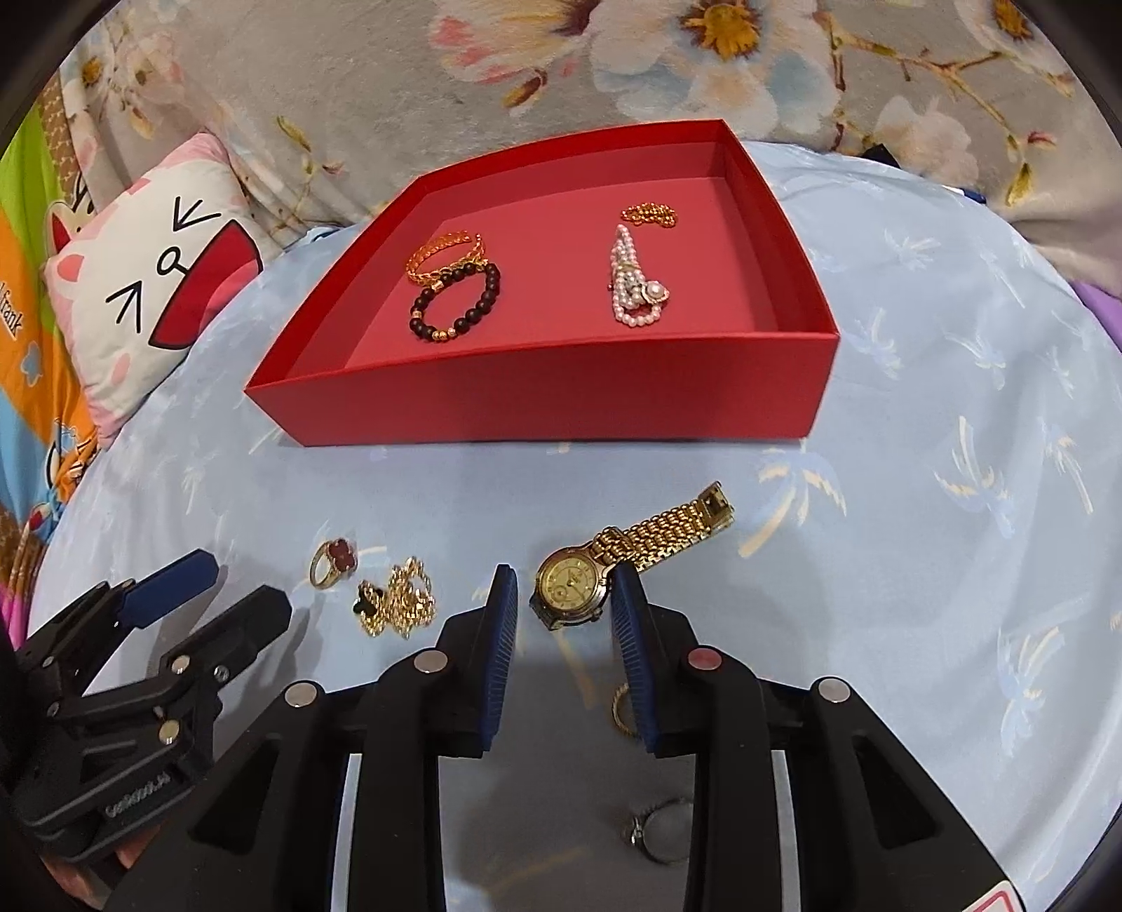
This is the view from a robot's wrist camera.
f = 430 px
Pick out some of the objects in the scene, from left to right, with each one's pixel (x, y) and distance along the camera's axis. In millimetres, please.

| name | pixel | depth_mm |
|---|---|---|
| red stone ring | [339, 554] | 147 |
| gold ring | [369, 607] | 137 |
| gold chain | [407, 602] | 138 |
| black bead bracelet | [447, 276] | 245 |
| gold chain | [476, 255] | 254 |
| gold wristwatch | [571, 586] | 122 |
| white pearl bracelet | [638, 301] | 185 |
| silver ring | [662, 833] | 81 |
| gold chain | [663, 215] | 233 |
| red box | [744, 344] | 107 |

